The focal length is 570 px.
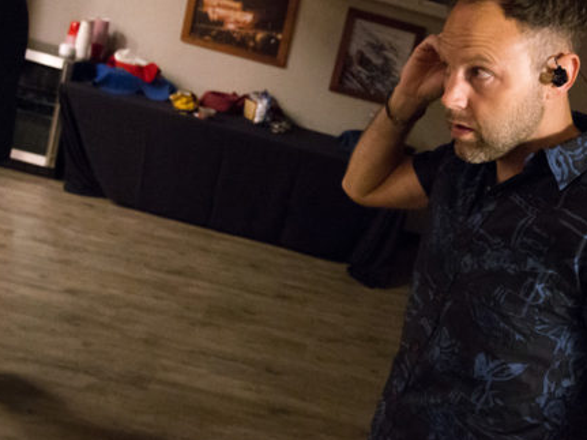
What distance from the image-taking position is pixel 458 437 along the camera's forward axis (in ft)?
3.19

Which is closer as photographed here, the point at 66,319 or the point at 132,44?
the point at 66,319

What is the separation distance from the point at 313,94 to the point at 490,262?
4393 millimetres

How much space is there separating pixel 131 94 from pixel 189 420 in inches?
118

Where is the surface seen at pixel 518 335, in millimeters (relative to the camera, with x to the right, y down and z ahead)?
(356, 183, 895)

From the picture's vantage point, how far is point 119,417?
2.38m

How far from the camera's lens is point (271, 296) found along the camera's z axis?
3.69m

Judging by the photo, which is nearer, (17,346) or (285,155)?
(17,346)

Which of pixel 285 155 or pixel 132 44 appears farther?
pixel 132 44

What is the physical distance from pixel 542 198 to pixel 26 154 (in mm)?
4632

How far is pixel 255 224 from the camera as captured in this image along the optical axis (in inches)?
175

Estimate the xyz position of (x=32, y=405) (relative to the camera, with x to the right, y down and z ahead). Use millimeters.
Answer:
(-1008, 714, 2340)

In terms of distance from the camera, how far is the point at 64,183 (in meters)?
4.76

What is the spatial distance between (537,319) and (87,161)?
4253 millimetres

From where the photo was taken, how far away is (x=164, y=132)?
4.40 meters

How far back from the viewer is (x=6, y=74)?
6.45 ft

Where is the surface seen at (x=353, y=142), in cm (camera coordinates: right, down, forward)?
(51, -65, 473)

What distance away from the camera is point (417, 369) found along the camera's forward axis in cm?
106

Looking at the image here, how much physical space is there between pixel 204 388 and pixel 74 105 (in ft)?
9.00

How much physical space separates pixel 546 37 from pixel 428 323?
21.2 inches

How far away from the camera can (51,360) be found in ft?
8.61

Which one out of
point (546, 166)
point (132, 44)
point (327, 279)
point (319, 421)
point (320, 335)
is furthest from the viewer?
point (132, 44)

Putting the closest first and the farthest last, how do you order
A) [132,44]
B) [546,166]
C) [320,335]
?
[546,166], [320,335], [132,44]
